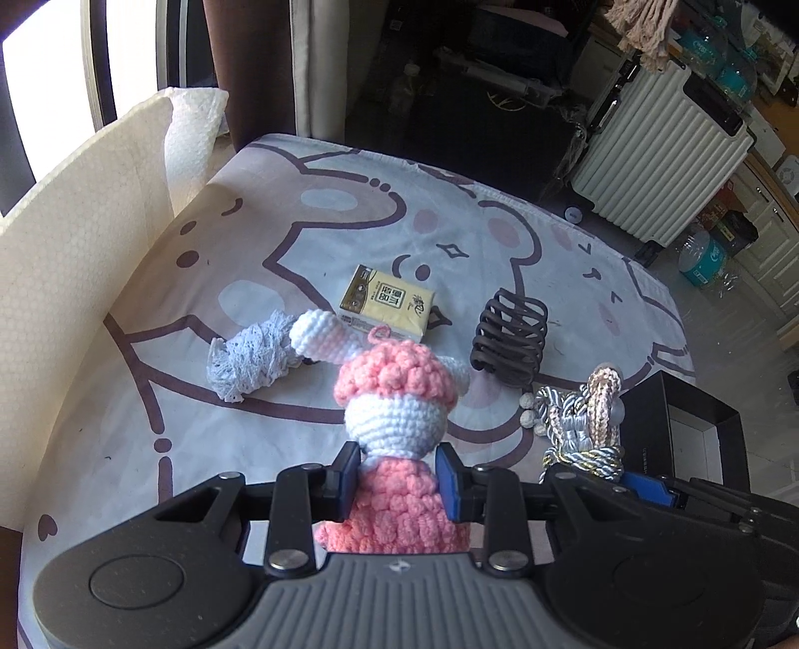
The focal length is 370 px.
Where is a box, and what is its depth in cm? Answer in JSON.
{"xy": [375, 298], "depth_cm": 30.7}
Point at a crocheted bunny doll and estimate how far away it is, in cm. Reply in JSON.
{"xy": [395, 391], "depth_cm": 15.2}
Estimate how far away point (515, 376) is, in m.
0.29
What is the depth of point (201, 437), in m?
0.25
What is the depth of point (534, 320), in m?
0.36
